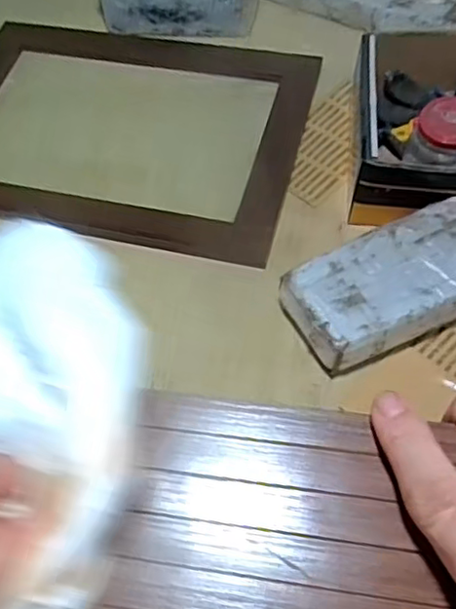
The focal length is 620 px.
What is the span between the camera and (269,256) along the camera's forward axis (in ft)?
2.33

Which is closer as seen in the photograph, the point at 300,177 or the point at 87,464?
the point at 87,464

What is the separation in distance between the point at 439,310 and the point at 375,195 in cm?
14.8

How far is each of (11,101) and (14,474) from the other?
0.78 metres

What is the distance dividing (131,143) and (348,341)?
396 mm

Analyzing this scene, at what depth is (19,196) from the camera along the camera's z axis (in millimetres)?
751

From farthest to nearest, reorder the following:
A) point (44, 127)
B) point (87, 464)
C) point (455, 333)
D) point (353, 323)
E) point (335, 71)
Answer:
point (335, 71) → point (44, 127) → point (455, 333) → point (353, 323) → point (87, 464)

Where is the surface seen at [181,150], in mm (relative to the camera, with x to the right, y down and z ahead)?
(-59, -189, 781)

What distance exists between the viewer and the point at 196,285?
0.68 m

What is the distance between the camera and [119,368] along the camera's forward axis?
0.20m

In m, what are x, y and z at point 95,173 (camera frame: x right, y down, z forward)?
(-0.164, -0.161, 0.771)

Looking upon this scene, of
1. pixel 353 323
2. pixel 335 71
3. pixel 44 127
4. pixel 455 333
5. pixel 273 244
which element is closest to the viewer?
pixel 353 323

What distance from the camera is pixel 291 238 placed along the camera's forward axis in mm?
725

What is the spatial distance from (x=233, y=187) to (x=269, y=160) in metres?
0.06

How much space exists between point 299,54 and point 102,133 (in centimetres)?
31.3

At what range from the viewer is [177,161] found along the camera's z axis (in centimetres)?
77.3

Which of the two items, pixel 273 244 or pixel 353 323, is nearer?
pixel 353 323

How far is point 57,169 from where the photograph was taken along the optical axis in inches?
30.76

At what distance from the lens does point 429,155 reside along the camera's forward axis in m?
0.68

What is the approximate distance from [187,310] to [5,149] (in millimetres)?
349

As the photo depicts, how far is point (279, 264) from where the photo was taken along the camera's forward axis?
0.70 meters

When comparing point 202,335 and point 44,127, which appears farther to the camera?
point 44,127

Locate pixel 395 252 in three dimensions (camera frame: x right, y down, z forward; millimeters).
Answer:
(161, -49, 626)
